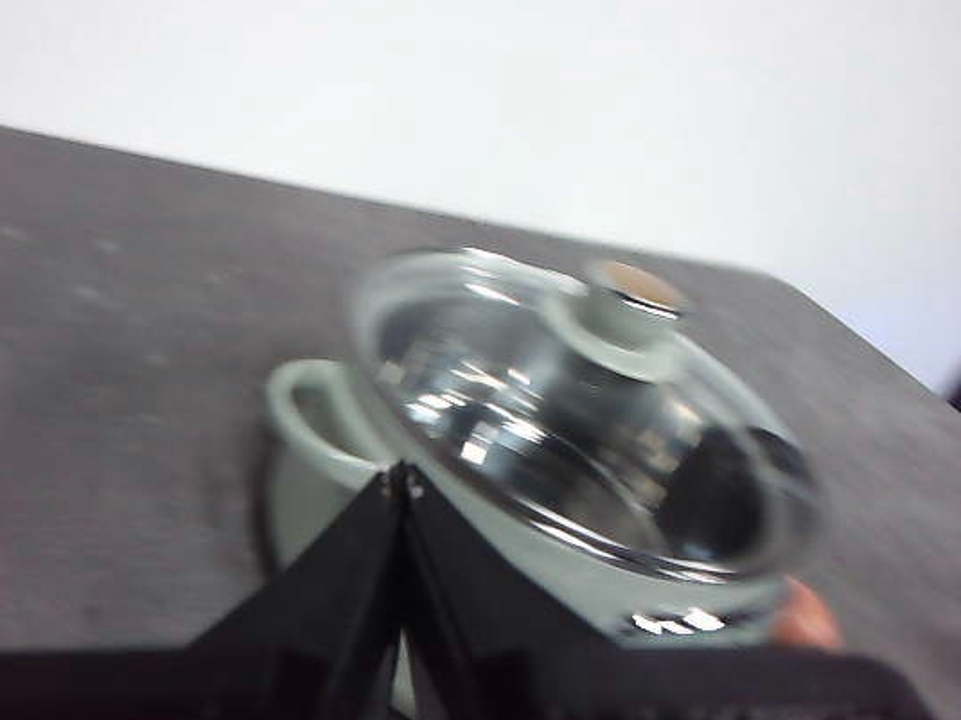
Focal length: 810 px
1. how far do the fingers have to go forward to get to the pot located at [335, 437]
19 cm along the approach axis.
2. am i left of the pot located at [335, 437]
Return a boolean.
False
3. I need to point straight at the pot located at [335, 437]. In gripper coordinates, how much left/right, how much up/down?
Shift 3 cm left and 9 cm down.
